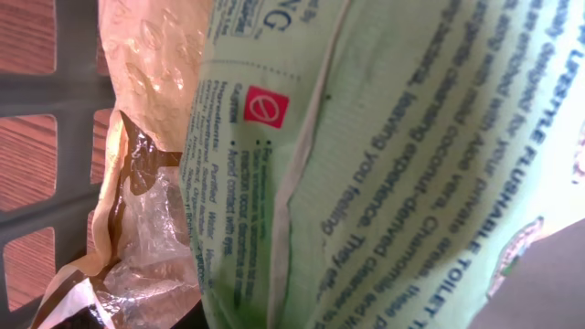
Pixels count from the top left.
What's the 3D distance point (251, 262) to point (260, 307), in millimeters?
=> ~10 mm
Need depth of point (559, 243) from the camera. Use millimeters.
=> ~91 mm
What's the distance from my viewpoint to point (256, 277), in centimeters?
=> ~6.5 cm
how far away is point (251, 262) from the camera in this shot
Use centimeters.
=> ~6.5 cm
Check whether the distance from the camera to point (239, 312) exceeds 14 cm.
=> Nope
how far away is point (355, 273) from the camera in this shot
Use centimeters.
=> ~5.8 cm
